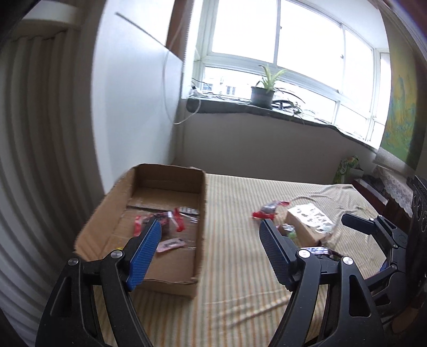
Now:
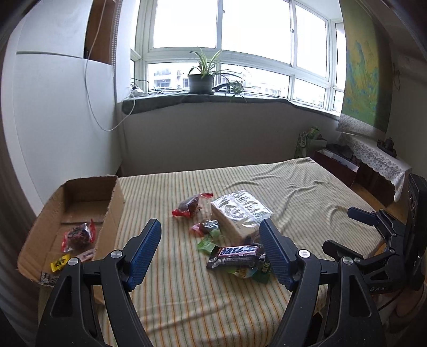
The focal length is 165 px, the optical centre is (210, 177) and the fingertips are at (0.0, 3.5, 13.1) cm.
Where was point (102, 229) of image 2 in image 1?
[198, 220]
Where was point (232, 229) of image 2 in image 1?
[306, 233]
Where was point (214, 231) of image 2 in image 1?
[292, 233]
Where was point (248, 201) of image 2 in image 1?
[317, 213]
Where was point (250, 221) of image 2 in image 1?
[321, 228]
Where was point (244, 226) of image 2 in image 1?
[317, 232]
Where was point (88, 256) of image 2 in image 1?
[172, 245]
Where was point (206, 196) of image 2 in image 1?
[283, 203]
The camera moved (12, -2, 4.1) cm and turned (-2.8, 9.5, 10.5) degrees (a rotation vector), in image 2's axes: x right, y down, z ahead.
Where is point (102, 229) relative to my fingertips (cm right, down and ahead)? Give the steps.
In image 1: (198, 220)
Lens distortion: too large to triangulate
Depth by eye ≈ 19.1 cm
Right of the camera ≈ -15.5 cm
Down from the camera ≈ 7.4 cm
Offset = (right, down, depth) - fingertips = (-15.5, 7.4, 19.1) - (0.0, 3.5, 13.1) = (-15.5, 3.9, 6.0) cm
If I closed now, would that point be between the fingertips? no
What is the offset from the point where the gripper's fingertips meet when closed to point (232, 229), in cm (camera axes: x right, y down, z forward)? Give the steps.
In image 1: (306, 233)
Lens distortion: too large to triangulate
Depth by eye ≈ 25.4 cm
Right of the camera ≈ 3.5 cm
Down from the camera ≈ 8.2 cm
Offset = (right, down, depth) - fingertips = (3.5, 8.2, 25.4) - (0.0, 3.5, 13.1) = (3.5, 4.7, 12.3) cm
If I closed now, would that point be between the fingertips? no
